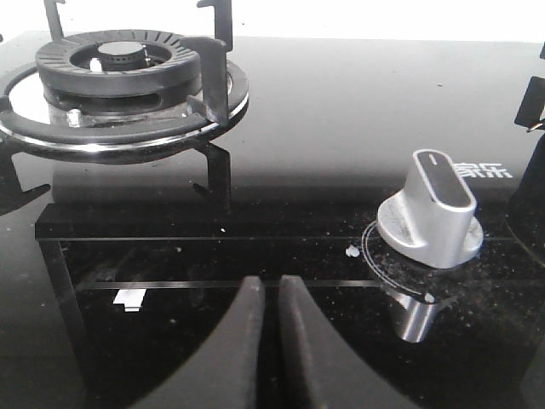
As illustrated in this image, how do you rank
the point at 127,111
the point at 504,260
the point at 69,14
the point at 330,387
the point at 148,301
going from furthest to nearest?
1. the point at 69,14
2. the point at 127,111
3. the point at 504,260
4. the point at 148,301
5. the point at 330,387

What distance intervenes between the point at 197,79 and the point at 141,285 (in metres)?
0.180

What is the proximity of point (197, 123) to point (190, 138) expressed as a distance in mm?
11

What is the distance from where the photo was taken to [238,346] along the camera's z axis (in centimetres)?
7.3

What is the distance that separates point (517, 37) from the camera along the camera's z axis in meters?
0.542

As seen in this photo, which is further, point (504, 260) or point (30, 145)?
point (30, 145)

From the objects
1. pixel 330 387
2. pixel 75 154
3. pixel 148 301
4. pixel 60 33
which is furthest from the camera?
pixel 60 33

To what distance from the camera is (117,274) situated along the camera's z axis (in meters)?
0.173

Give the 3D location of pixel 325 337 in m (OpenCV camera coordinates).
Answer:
(0.009, 0.027, 0.075)

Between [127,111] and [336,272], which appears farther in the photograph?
[127,111]

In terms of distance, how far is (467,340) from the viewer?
0.496ft

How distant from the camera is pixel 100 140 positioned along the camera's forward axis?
0.248m

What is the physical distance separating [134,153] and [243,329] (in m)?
0.194

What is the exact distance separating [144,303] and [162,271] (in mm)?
18

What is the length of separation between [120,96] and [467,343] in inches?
9.23

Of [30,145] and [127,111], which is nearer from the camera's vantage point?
[30,145]

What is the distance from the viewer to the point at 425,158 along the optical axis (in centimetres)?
17.8

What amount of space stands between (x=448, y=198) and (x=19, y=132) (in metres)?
0.241

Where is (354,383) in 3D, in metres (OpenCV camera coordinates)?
(0.012, 0.028, 0.061)

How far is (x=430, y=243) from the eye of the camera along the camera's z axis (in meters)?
0.162

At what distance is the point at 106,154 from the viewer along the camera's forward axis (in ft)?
0.820

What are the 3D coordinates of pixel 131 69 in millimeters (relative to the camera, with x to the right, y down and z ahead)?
(-101, -84, 301)

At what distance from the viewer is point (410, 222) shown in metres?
0.172
